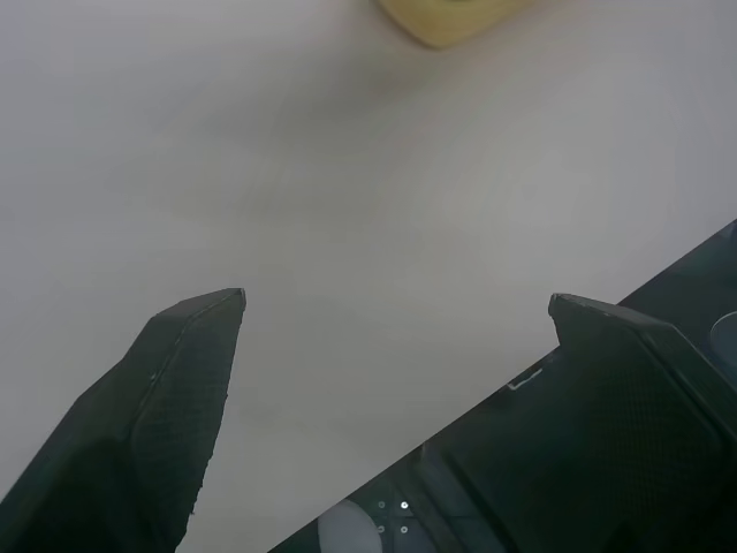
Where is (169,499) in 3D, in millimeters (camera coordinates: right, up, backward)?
(-29, -32, -65)

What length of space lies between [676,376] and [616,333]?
0.040ft

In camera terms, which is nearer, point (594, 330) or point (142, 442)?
point (142, 442)

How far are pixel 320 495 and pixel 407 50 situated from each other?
200 millimetres

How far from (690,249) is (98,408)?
226mm

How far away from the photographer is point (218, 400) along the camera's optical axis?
8.3 centimetres

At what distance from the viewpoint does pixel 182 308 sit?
3.19 inches

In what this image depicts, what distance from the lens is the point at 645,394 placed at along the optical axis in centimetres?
6.7

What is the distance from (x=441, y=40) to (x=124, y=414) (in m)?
0.204

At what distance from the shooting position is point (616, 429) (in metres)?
0.072

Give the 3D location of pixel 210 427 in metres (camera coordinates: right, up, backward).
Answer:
(-0.028, -0.026, -0.079)

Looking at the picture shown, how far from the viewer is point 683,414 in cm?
6.1

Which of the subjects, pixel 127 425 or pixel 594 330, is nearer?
pixel 127 425

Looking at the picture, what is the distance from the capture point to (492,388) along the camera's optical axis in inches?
7.22

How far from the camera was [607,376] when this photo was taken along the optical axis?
7.7cm

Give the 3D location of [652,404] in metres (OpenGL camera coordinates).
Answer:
(0.042, -0.019, -0.066)

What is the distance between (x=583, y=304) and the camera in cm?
8.8

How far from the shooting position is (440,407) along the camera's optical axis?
0.601 feet
